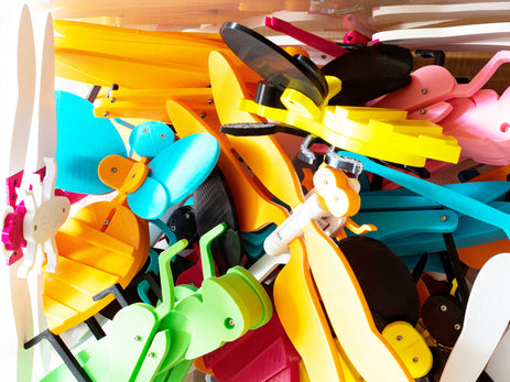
What would the round black disc at (274, 62) measure tip to tip?
close to 52 millimeters

